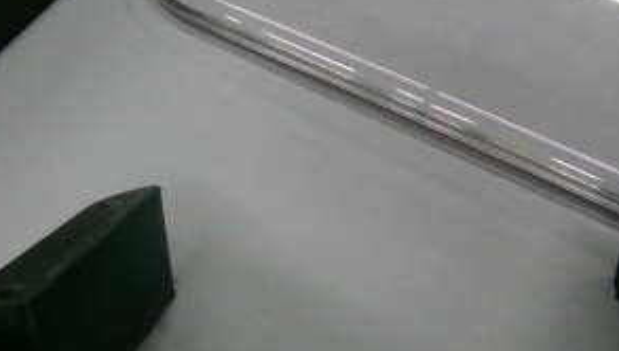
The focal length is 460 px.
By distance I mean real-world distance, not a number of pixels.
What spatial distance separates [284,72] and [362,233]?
0.07m

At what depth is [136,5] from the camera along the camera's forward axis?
0.19 meters

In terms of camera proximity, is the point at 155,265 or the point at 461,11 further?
the point at 461,11

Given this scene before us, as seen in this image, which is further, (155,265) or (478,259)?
(478,259)

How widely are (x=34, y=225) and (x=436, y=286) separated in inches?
5.13

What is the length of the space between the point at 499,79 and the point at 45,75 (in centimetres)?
16.9

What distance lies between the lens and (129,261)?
89 millimetres

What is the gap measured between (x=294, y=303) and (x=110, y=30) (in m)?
0.13

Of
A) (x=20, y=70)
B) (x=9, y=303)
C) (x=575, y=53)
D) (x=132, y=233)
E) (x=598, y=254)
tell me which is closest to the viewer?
(x=9, y=303)

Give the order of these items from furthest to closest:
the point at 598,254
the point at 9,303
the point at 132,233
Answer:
1. the point at 598,254
2. the point at 132,233
3. the point at 9,303

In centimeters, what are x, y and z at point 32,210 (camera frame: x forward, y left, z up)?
(16.0, 9.1, -1.2)

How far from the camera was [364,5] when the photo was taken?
178 mm

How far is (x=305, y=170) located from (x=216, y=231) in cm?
3.4

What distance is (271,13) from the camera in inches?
7.13

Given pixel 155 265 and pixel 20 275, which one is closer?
pixel 20 275

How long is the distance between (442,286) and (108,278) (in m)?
0.09

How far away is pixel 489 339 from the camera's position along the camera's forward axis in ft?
0.41

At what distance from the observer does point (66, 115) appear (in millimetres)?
174

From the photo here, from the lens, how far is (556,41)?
0.16 metres

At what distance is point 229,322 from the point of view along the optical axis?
0.14 meters

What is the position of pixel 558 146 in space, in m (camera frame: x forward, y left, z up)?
(0.145, -0.083, 0.009)

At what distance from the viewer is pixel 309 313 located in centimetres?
13.4

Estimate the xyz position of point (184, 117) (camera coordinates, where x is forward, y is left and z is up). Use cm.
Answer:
(16.8, 4.4, 2.1)
